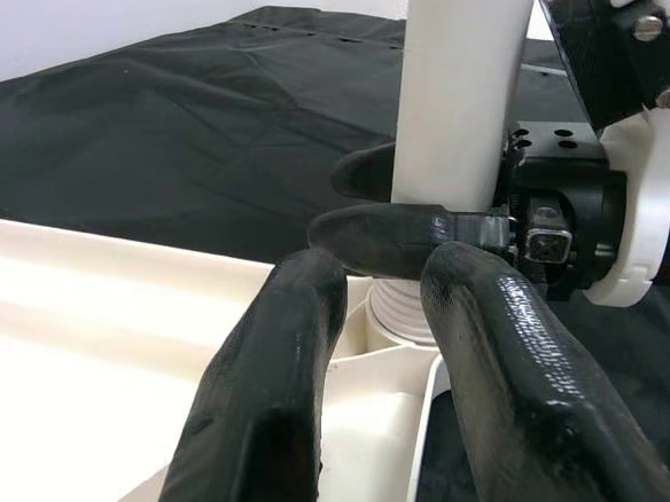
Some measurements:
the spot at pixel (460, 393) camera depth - 3.0 inches
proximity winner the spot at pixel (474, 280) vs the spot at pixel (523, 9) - the spot at pixel (474, 280)
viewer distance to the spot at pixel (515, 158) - 5.9 inches
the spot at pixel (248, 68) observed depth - 19.4 inches
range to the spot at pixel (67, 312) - 8.7 inches
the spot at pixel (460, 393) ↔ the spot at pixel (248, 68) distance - 19.0 inches
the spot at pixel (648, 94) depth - 4.5 inches
